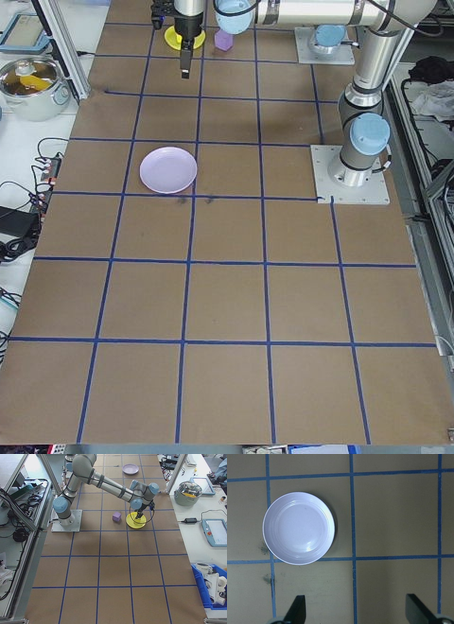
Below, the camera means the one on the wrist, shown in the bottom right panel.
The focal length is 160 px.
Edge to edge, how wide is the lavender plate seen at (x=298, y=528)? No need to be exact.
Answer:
20cm
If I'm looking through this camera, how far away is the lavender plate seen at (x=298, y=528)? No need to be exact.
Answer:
47cm
